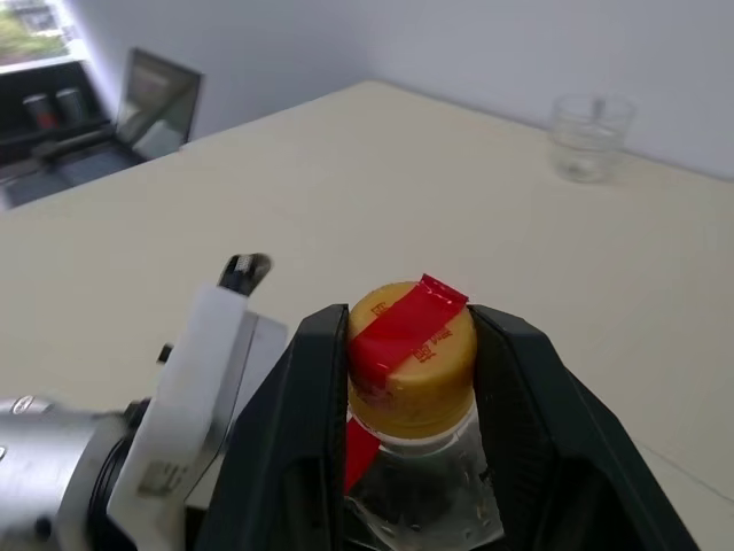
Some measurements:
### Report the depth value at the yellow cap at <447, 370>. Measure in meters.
~0.083 m

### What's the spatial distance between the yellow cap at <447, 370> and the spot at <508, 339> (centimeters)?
~1.3 cm

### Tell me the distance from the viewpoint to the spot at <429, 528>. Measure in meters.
~0.108 m

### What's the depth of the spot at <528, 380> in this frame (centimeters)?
~6.8 cm

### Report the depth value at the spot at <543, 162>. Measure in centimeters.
~55.7 cm

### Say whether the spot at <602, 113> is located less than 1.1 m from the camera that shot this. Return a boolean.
True

